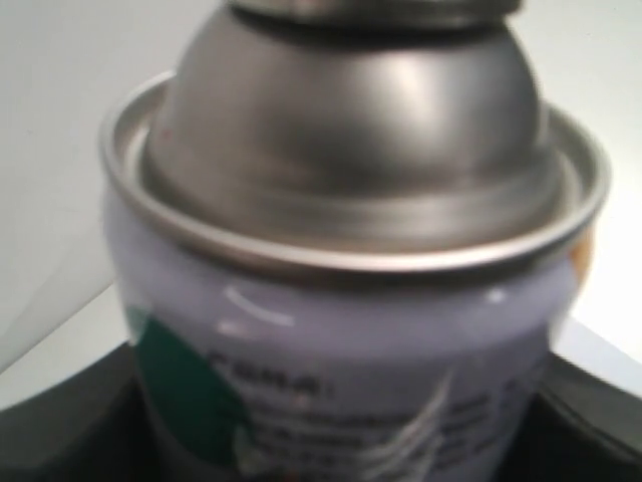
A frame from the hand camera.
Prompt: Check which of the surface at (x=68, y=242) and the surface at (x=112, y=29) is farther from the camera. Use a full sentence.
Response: Between the surface at (x=68, y=242) and the surface at (x=112, y=29), the more distant from the lens is the surface at (x=68, y=242).

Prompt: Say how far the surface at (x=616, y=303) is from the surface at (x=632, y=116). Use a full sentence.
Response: Measured point to point, the surface at (x=616, y=303) and the surface at (x=632, y=116) are 16.3 cm apart.

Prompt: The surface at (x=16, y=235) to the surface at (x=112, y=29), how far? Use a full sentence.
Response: Measured point to point, the surface at (x=16, y=235) and the surface at (x=112, y=29) are 17.5 cm apart.

